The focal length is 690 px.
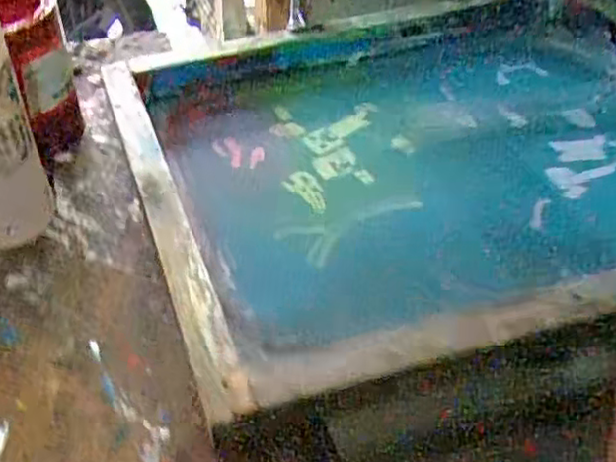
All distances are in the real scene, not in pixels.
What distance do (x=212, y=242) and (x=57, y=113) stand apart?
0.706 feet

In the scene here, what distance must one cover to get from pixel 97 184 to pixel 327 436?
33.9 centimetres

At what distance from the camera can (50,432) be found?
44.2 centimetres

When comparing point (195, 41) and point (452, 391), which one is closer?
point (452, 391)

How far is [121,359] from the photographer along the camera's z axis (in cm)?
49.0

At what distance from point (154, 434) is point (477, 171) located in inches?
14.96

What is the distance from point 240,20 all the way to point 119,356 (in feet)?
2.162

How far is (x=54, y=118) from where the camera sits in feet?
2.092

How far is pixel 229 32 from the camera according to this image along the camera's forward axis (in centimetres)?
103.3

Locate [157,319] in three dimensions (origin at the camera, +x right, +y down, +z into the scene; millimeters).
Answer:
(-117, 69, 522)

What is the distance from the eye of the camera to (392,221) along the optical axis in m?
0.603

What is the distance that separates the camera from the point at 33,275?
0.543 m

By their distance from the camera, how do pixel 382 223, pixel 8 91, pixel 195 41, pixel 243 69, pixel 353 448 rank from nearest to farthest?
pixel 353 448, pixel 8 91, pixel 382 223, pixel 243 69, pixel 195 41

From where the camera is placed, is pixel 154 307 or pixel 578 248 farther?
pixel 578 248

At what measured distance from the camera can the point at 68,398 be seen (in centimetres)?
46.2

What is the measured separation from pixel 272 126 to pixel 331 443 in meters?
0.359

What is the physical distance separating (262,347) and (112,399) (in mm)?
112

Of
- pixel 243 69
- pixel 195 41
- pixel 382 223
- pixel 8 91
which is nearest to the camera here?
pixel 8 91

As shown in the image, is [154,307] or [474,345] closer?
[474,345]

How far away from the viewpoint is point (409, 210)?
615 mm

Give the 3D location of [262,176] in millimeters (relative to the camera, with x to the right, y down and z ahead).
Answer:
(-44, -50, 640)

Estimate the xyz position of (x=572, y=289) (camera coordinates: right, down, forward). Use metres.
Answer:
(0.175, 0.041, 0.492)

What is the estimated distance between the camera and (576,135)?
27.20 inches
